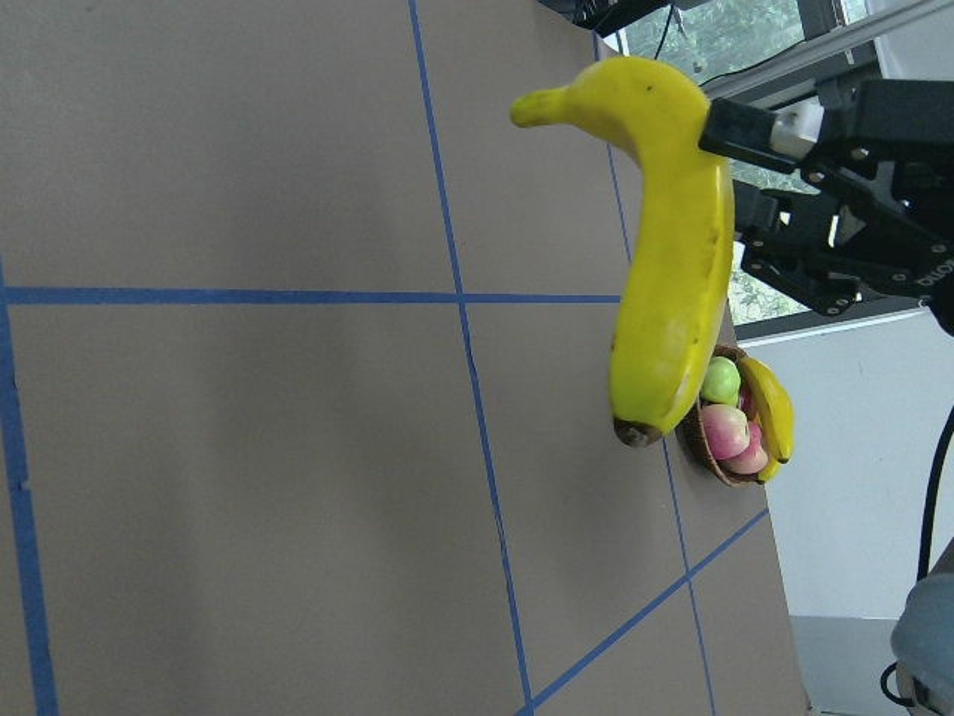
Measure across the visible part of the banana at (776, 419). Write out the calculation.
True span ≈ 16.2 cm
Opposite edges: (755, 359), (790, 457)
Span in pixels = sqrt((790 - 755)^2 + (457 - 359)^2) = 104 px
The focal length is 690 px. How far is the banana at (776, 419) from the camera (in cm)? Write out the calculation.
Distance = focal length * true span / span in pixels = 690 * 16.2 / 104 = 107.5 cm
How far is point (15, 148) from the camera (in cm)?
38.8
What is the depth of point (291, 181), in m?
0.537
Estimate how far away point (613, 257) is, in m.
0.948
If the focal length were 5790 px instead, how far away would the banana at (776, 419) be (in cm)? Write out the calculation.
Distance = focal length * true span / span in pixels = 5790 * 16.2 / 104 = 901.9 cm
